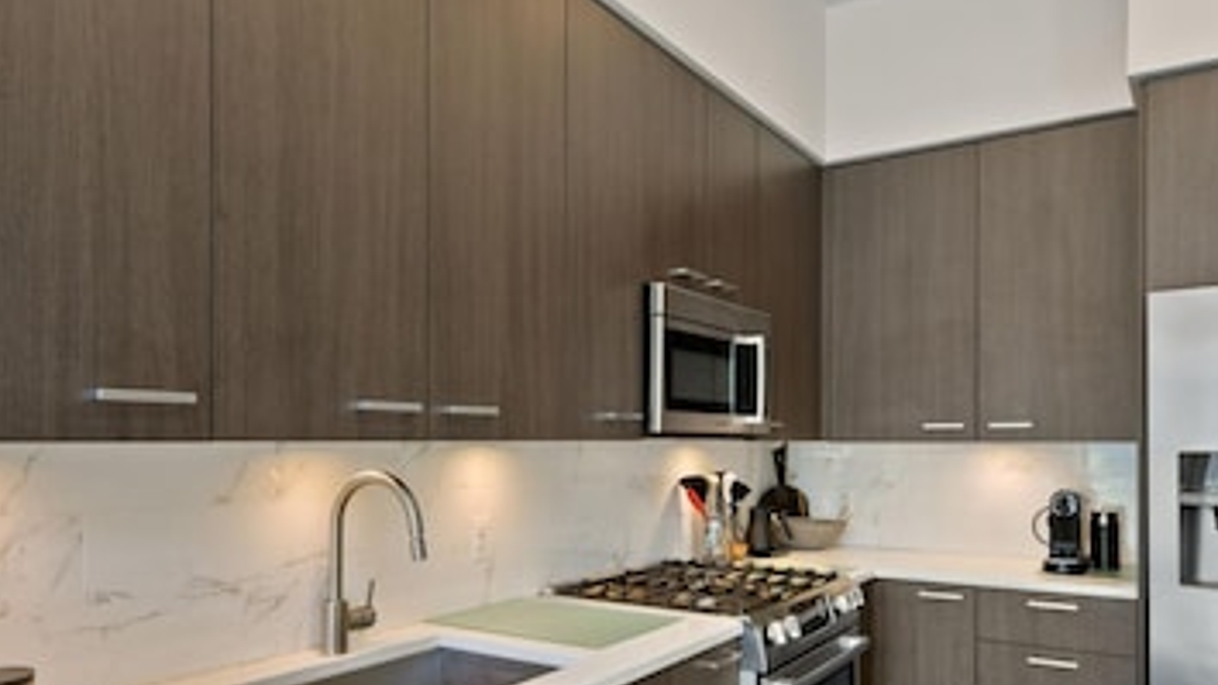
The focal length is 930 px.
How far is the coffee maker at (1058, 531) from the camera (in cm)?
331.6
